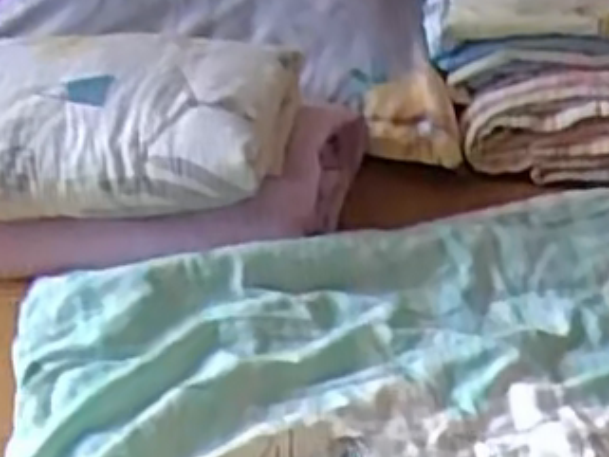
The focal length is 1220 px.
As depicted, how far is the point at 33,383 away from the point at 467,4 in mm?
615

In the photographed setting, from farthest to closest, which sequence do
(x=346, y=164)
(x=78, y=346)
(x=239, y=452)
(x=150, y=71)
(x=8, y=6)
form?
(x=8, y=6) → (x=346, y=164) → (x=150, y=71) → (x=78, y=346) → (x=239, y=452)

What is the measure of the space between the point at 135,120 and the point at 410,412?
1.252 feet

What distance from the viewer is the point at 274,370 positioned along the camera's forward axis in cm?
101.2

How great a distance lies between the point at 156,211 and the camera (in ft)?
3.788

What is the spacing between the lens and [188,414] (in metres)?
0.957

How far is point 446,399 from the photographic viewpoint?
1.000 metres

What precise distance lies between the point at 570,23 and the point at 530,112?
10.6 cm

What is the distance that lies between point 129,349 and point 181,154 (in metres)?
0.183

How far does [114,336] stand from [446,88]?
477 mm

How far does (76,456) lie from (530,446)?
346 mm

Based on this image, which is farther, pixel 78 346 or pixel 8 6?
pixel 8 6

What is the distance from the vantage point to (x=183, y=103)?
45.21 inches

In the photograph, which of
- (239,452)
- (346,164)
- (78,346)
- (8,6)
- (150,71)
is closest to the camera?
(239,452)

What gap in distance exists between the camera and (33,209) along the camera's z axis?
3.848 ft

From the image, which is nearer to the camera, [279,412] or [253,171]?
[279,412]

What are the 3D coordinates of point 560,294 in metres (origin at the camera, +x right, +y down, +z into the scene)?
(0.232, 0.060, 1.092)

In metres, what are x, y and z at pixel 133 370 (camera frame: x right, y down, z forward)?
(-0.142, 0.118, 1.021)

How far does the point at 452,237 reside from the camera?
44.95 inches

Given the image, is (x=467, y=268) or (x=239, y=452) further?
(x=467, y=268)

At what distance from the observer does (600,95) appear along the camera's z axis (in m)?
1.262

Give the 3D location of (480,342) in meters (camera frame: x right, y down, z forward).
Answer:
(0.150, 0.097, 1.029)

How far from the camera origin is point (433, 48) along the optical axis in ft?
4.319
